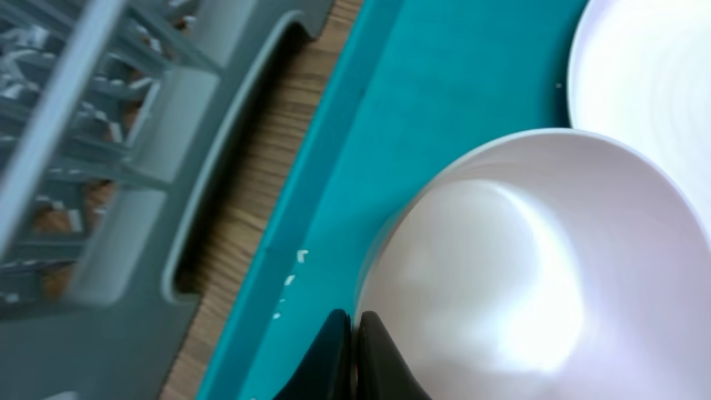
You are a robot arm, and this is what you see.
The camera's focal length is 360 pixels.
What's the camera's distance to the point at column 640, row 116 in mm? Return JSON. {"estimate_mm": 160}
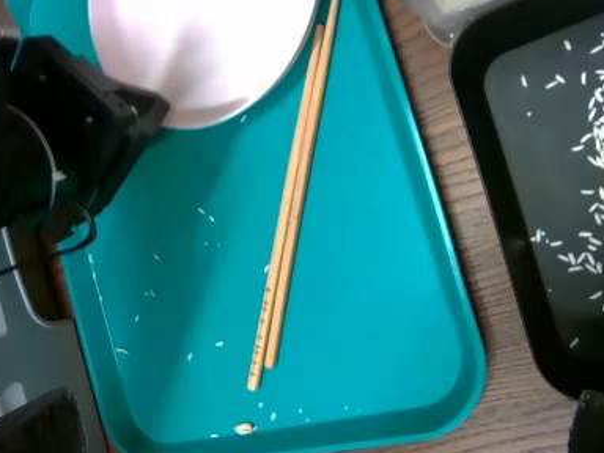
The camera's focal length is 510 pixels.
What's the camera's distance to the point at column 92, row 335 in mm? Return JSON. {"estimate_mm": 413}
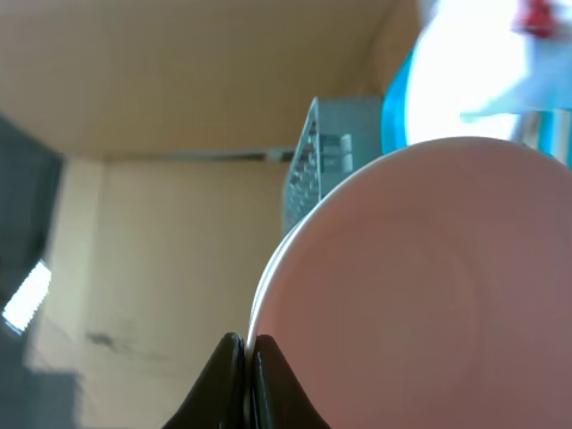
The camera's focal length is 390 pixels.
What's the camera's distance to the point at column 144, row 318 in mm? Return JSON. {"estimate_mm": 1169}
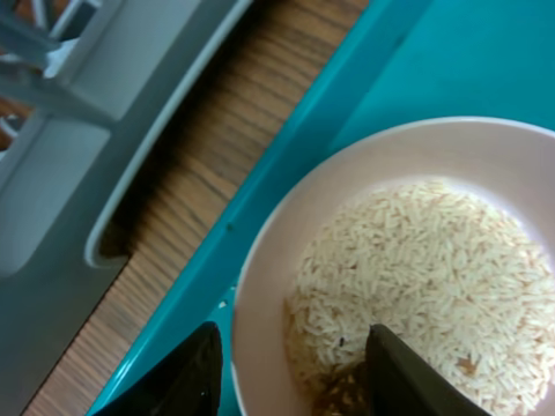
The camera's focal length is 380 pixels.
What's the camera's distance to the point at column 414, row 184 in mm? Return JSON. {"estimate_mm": 121}
